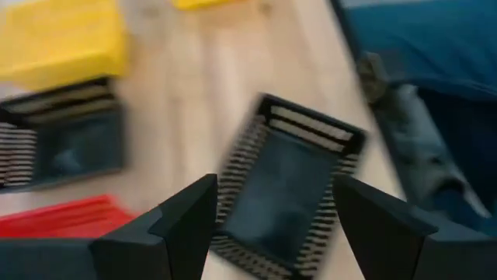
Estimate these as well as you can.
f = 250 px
In order to be centred horizontally, the black basket at 63,123 would have to be shifted to the right.
Along the image's vertical axis, the yellow basket at 63,35 is displaced from the red basket at 87,218 in this direction: up.
To line up with the gripper, the red basket at 87,218 must be moved to the right in this image.
The way the yellow basket at 63,35 must go, vertically in the frame, to land at the black basket at 63,123 is down.
In image terms, to be aligned with the gripper, the yellow basket at 63,35 must travel to the right.
